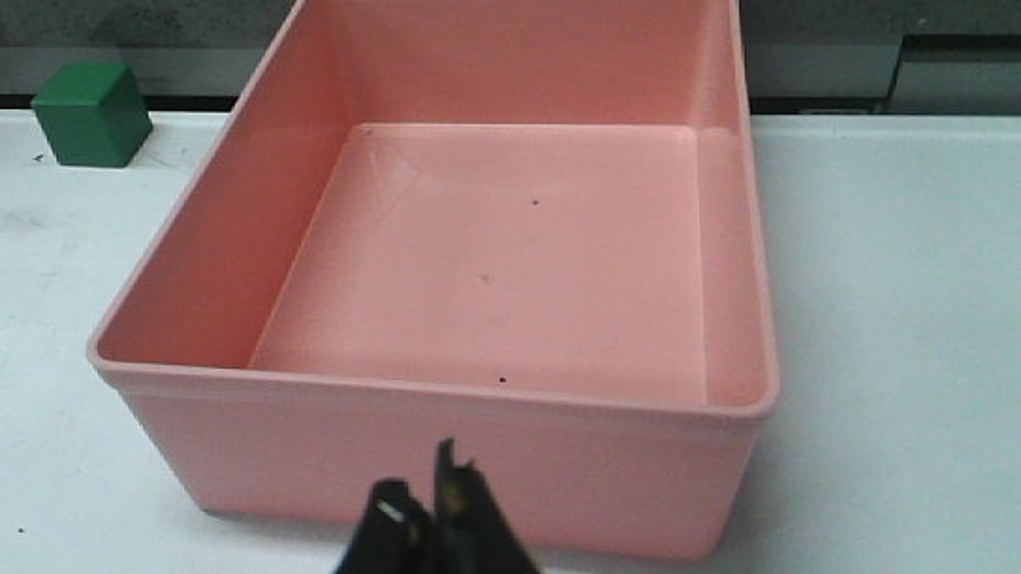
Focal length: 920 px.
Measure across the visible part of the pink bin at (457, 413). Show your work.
Actual size: about 23.7 cm
Opposite edges: (143, 261), (764, 261)
Size in pixels = 764 - 143 = 621 px
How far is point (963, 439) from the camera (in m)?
0.390
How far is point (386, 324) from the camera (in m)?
0.472
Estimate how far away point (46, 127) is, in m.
0.599
